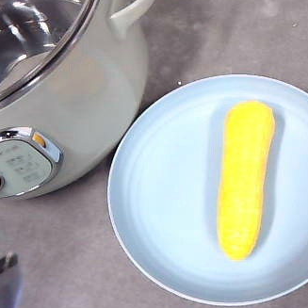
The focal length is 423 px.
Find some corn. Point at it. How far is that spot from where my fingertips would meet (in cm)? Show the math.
Where the fingertips would meet: at (170, 265), depth ≈ 13.4 cm
Corn: at (246, 178), depth ≈ 32.3 cm
Ahead = object depth − fingertip depth = 32.3 − 13.4 = 18.9 cm
Right of the fingertips ≈ 5.7 cm
Down from the fingertips ≈ -3.0 cm
Distance = √(ahead² + right² + down²) = √(18.9² + 5.7² + (-3.0)²) = 20.0 cm
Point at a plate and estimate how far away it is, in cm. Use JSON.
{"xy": [164, 195], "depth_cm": 36.9}
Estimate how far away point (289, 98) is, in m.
0.367
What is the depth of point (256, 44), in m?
0.420
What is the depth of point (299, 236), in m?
0.331
